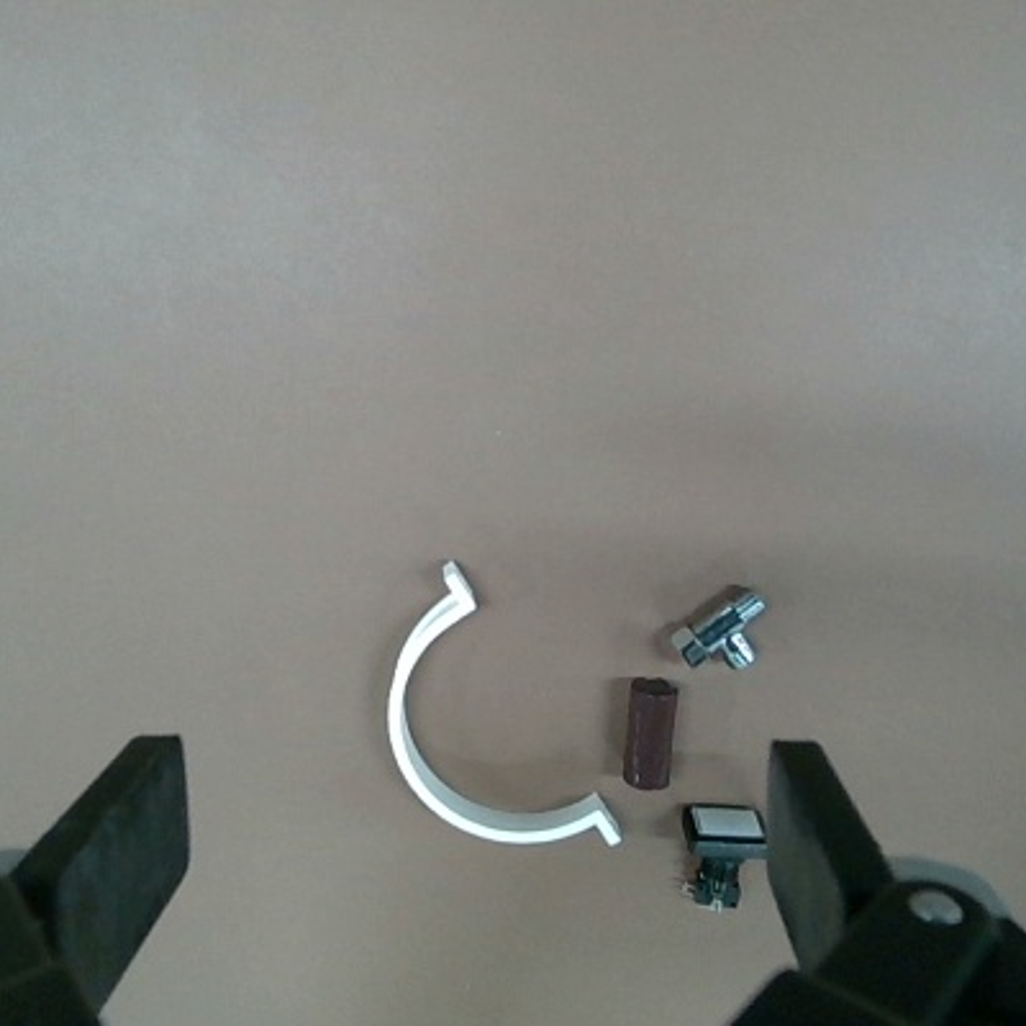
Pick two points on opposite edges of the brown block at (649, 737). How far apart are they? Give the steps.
Actual size ~ 6.8 cm
Edge pixels: (644, 791), (655, 678)
Size in the image = sqrt((655 - 644)**2 + (791 - 678)**2) = 114 px
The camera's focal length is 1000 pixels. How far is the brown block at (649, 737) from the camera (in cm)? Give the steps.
Depth = focal length * actual size / size in the image = 1000 * 6.8 / 114 = 59.6 cm
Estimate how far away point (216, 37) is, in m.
0.558
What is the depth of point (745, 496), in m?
0.607
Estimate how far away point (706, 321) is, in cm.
59.3
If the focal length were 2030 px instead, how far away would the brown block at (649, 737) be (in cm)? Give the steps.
Depth = focal length * actual size / size in the image = 2030 * 6.8 / 114 = 121.1 cm
